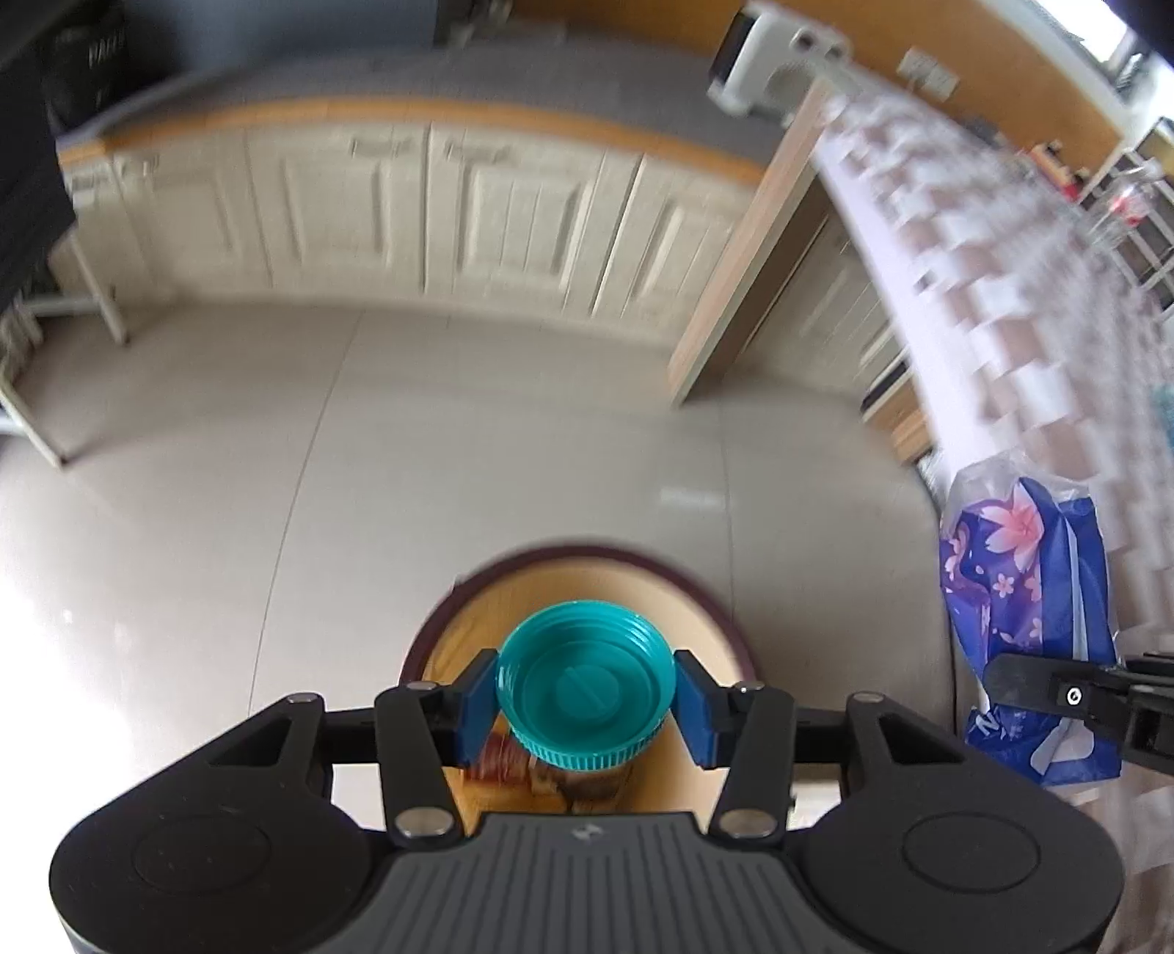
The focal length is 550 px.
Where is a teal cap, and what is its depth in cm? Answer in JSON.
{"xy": [585, 686], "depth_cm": 14.3}
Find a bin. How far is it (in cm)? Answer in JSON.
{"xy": [715, 609], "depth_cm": 37.4}
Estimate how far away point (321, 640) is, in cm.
76.7
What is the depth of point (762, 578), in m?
0.973
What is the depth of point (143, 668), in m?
0.670
